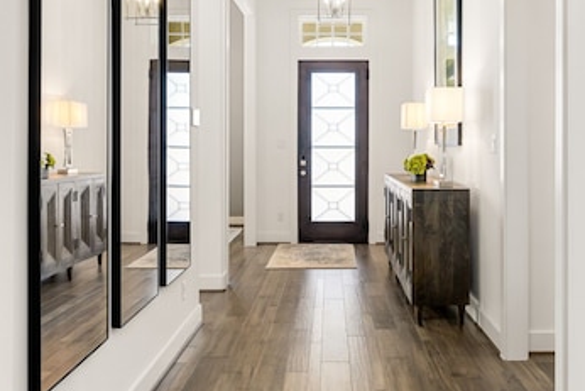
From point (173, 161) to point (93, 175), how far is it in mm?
1260

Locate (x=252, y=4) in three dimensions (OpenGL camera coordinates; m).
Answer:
(-0.45, 2.17, -7.26)

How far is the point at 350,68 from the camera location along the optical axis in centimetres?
763

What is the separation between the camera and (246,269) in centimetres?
630

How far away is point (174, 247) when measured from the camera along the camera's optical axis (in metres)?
3.64

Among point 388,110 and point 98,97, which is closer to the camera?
point 98,97

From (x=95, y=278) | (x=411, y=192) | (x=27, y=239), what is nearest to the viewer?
(x=27, y=239)

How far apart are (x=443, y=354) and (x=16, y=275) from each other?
258 cm

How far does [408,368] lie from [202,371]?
109 centimetres

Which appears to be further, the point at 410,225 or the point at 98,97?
the point at 410,225

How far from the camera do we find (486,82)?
158 inches

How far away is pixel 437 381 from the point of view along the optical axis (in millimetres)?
3334

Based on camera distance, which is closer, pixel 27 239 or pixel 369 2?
pixel 27 239

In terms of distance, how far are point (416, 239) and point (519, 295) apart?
0.83 meters

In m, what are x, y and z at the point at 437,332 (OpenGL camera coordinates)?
(0.93, -0.87, -4.20)

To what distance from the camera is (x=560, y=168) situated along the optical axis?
2.69 meters

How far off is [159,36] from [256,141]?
14.4 ft

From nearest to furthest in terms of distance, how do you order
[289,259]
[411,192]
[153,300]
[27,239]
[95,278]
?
[27,239], [95,278], [153,300], [411,192], [289,259]

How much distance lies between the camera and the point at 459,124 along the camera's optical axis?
15.9 ft

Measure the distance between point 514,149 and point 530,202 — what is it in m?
0.36

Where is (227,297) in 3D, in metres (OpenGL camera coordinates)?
(-0.50, -0.79, -5.21)

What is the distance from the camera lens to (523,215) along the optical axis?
3.60 meters

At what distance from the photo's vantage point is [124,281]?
2704mm
